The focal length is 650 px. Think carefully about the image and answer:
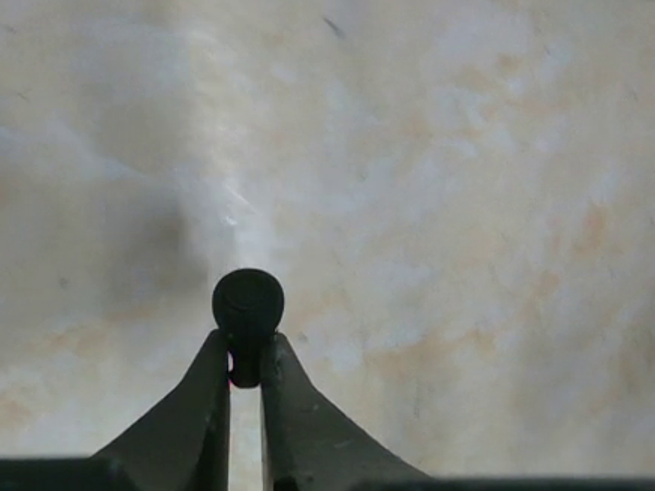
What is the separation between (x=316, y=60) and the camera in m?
0.160

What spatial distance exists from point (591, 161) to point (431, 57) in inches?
3.03

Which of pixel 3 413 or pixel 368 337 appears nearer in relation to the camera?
pixel 3 413

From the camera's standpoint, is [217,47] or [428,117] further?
[428,117]

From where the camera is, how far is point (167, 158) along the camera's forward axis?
149mm

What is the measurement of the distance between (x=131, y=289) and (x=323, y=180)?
0.188 ft

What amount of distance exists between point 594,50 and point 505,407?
0.126 m

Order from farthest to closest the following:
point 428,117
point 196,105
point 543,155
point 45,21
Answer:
point 543,155 > point 428,117 > point 196,105 > point 45,21

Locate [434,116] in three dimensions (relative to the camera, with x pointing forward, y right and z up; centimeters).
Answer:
(18.5, 2.9, 3.5)

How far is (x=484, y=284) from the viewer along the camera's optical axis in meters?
0.218

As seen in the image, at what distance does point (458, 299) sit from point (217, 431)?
13.9 cm

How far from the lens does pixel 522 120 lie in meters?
0.201

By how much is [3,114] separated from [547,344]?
0.199 meters

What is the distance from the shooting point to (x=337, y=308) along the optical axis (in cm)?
19.1

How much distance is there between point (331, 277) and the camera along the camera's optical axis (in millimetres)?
186

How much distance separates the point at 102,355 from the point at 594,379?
198 millimetres

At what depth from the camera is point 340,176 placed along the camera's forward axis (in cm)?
17.6

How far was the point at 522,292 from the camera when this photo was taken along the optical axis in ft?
0.751

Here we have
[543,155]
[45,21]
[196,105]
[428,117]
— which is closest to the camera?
[45,21]

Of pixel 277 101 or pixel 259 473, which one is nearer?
pixel 277 101

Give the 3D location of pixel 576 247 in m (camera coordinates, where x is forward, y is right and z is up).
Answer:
(0.235, 0.085, -0.001)

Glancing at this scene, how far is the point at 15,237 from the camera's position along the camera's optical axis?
13.7 cm

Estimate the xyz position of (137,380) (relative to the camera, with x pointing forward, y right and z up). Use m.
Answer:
(0.165, -0.050, -0.035)
